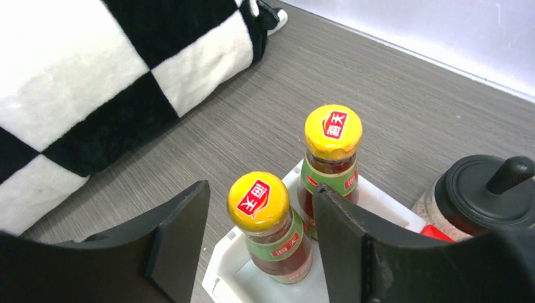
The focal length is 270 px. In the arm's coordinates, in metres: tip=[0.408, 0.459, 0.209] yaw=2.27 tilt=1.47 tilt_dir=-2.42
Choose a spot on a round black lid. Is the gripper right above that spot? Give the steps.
Round black lid: at (485, 186)
Where the gripper would land: (258, 187)
Offset right in the image: about 0.158 m
Offset up in the image: about 0.024 m
Image right, in the arm's axes = (cos(yaw), sin(yaw)) = (cos(2.27), sin(2.27)) = (-0.644, 0.765)
Image up, in the arm's axes = (-sin(yaw), cos(yaw)) = (-0.765, -0.644)
Move = offset right * image right + offset up * image up = 0.158 * (-0.644, 0.765) + 0.024 * (-0.765, -0.644) = (-0.120, 0.105) m
Goal = tip + move = (0.408, 0.459) + (-0.120, 0.105) = (0.288, 0.564) m
Length of the move = sqrt((-0.120)^2 + 0.105^2) = 0.159 m
Lined up (within 0.02 m)? 0.159 >= 0.02, so no
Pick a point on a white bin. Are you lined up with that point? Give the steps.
White bin: at (236, 283)
Where the gripper would land: (258, 187)
Offset right in the image: about -0.054 m
Offset up in the image: about -0.021 m
Image right, in the arm's axes = (cos(yaw), sin(yaw)) = (cos(2.27), sin(2.27)) = (-0.644, 0.765)
Image up, in the arm's axes = (-sin(yaw), cos(yaw)) = (-0.765, -0.644)
Move = offset right * image right + offset up * image up = -0.054 * (-0.644, 0.765) + (-0.021) * (-0.765, -0.644) = (0.051, -0.028) m
Goal = tip + move = (0.408, 0.459) + (0.051, -0.028) = (0.459, 0.431) m
Length of the move = sqrt(0.051^2 + (-0.028)^2) = 0.058 m
Lined up (within 0.02 m)? 0.058 >= 0.02, so no
